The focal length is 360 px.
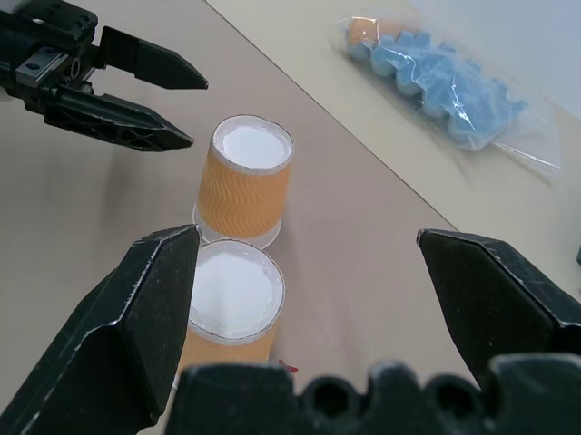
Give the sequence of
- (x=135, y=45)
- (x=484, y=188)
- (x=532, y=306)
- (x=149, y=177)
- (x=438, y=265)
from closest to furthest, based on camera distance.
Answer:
(x=532, y=306), (x=438, y=265), (x=135, y=45), (x=149, y=177), (x=484, y=188)

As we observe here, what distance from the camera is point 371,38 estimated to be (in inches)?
18.80

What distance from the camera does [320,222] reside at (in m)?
0.310

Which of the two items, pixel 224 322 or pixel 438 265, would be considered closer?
pixel 438 265

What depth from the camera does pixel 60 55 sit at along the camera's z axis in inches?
7.93

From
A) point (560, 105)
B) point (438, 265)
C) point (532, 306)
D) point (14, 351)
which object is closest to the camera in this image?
point (532, 306)

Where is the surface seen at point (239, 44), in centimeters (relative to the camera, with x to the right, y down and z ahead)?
(-6.1, -22.2, 46.4)

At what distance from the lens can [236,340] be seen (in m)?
0.154

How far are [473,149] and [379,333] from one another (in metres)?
0.287

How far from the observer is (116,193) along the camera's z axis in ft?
0.901

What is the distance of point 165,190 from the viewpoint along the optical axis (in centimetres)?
28.8

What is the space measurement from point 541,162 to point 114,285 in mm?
551

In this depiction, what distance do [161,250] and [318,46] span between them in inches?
20.10

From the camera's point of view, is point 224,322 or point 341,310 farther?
point 341,310

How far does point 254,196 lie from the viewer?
0.763 feet

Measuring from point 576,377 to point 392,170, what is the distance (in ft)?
1.136

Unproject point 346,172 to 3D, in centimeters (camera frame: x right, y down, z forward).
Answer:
(6.0, -4.2, 36.0)

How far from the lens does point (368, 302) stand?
273mm

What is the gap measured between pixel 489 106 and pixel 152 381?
0.501 metres

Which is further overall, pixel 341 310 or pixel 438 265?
pixel 341 310

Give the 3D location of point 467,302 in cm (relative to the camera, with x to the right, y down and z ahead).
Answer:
(4.0, 2.0, 7.9)

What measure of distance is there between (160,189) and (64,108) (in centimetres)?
10.4

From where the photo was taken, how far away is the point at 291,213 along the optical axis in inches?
12.15
